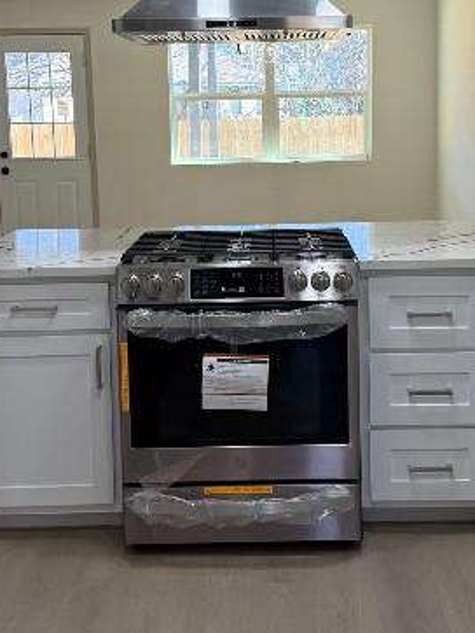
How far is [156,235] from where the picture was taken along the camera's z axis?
317 cm

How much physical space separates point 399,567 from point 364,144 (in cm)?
546

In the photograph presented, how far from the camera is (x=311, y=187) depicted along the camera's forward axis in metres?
7.83

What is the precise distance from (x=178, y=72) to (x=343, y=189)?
66.2 inches

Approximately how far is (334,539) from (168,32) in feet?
5.43

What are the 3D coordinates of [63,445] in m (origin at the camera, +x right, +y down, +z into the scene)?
(-0.53, 0.39, 2.98)

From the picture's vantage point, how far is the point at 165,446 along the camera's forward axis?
2880 mm

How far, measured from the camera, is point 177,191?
311 inches

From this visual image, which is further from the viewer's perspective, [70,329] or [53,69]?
[53,69]

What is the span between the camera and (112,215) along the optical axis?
8000 millimetres

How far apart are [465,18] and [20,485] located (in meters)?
4.68

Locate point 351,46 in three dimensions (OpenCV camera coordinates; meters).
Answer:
(0.95, -2.24, 7.65)

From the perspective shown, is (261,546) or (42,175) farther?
(42,175)

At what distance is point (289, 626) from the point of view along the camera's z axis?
2.54 metres

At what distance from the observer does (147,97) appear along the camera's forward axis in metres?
7.70

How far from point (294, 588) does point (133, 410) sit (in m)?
0.68

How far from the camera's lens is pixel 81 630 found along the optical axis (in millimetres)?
2564

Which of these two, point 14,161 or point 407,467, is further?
point 14,161

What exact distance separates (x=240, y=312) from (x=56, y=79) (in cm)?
554

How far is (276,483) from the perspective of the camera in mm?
2888

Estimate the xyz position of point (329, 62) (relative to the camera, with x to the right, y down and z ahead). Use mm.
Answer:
(763, -2116, 7693)
